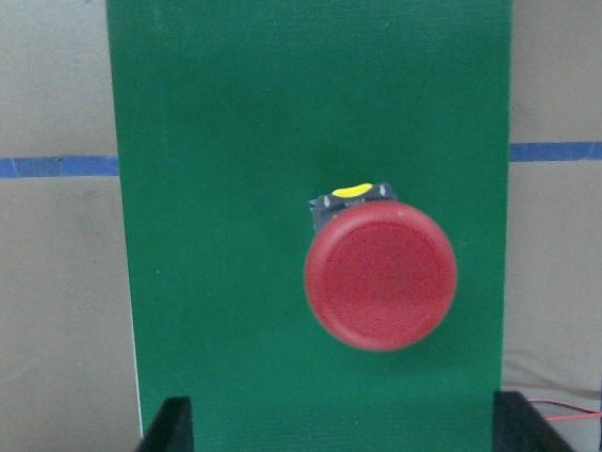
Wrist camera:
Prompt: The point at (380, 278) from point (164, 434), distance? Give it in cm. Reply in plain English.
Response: The 3D distance between the point at (380, 278) and point (164, 434) comes to 7.4 cm.

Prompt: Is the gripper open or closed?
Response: Open

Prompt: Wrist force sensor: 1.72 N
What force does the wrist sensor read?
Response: The wrist sensor reads 1.72 N.

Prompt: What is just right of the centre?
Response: A round red disc-like object

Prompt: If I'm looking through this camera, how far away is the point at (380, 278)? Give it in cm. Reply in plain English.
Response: The point at (380, 278) lies at roughly 15.2 cm from the camera.

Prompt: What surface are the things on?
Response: A green mat

